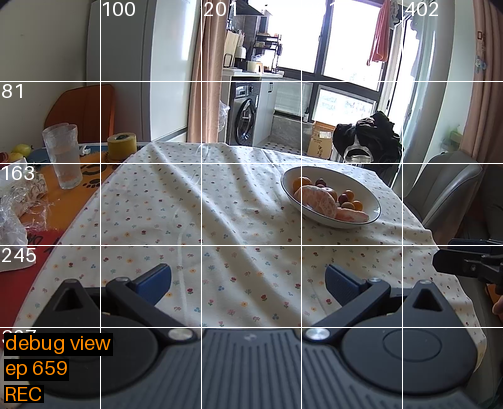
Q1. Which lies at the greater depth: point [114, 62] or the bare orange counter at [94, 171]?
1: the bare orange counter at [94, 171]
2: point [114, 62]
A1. 2: point [114, 62]

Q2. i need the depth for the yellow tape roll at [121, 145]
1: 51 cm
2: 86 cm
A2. 1: 51 cm

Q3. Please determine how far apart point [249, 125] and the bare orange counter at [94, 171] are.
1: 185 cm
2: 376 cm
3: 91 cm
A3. 1: 185 cm

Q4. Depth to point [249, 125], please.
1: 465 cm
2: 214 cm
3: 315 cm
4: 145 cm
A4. 2: 214 cm

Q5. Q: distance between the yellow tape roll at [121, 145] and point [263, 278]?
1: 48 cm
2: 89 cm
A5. 1: 48 cm

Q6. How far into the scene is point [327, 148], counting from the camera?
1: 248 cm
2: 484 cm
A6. 1: 248 cm

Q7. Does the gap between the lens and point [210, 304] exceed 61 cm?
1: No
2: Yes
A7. 1: No

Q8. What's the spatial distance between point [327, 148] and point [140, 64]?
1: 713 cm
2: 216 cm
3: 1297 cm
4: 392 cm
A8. 2: 216 cm

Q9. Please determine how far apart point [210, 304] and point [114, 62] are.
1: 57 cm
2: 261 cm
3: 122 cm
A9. 3: 122 cm

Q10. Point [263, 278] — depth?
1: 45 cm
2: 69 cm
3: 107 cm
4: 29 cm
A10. 4: 29 cm

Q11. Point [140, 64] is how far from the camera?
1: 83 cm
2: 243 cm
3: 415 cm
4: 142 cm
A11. 1: 83 cm

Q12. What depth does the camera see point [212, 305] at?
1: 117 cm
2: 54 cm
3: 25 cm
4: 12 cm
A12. 3: 25 cm

